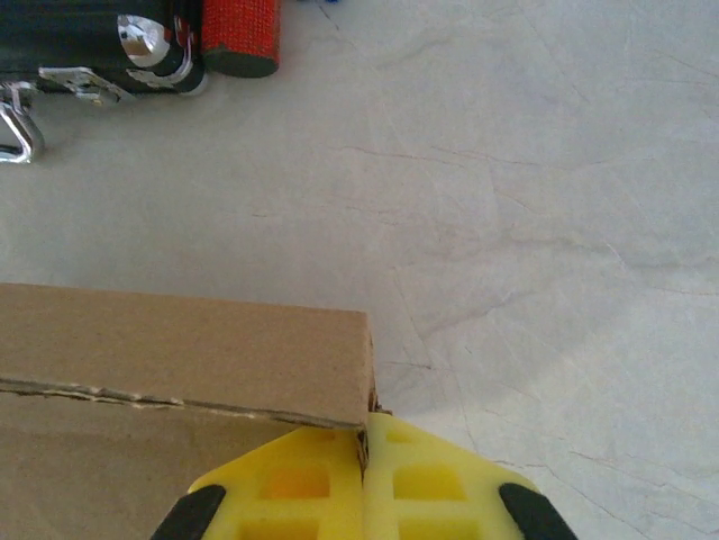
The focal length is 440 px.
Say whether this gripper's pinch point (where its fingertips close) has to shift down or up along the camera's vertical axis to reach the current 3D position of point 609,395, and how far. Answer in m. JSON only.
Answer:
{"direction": "down", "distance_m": 0.031}

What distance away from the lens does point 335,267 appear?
0.804 ft

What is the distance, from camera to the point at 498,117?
0.756 feet

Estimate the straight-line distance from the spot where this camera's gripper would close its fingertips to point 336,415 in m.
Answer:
0.023

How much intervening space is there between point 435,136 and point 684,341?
0.168 m

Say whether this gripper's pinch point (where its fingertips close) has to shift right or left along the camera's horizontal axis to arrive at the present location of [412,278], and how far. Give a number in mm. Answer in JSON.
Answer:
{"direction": "right", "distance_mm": 30}

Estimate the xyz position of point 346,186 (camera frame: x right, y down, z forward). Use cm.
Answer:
(-0.4, -4.7, 24.2)

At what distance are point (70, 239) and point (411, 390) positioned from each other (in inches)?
8.66

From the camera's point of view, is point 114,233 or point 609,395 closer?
point 609,395

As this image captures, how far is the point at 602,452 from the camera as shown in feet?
0.771

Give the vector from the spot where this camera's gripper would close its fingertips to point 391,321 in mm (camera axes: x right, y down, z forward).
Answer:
(19, -8, 150)

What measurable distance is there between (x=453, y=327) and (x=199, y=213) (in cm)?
15.7

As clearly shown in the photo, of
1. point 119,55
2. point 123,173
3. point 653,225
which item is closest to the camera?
point 119,55

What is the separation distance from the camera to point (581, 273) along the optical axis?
0.231m

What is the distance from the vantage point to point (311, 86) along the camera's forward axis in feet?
0.789

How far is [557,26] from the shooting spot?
0.224 m

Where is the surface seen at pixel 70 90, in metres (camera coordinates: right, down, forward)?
(-0.153, -0.097, 0.235)

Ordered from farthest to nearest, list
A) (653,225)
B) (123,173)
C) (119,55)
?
(123,173)
(653,225)
(119,55)

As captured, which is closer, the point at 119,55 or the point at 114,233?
the point at 119,55

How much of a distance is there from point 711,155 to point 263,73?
0.233 metres

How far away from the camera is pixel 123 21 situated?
18.1 centimetres

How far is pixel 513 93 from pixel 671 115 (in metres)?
0.079

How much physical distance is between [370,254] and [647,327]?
150mm

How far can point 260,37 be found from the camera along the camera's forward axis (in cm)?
21.0

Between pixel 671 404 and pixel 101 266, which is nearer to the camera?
pixel 671 404

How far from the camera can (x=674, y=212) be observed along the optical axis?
0.224 meters

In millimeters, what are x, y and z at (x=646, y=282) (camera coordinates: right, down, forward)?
(152, 6, 227)
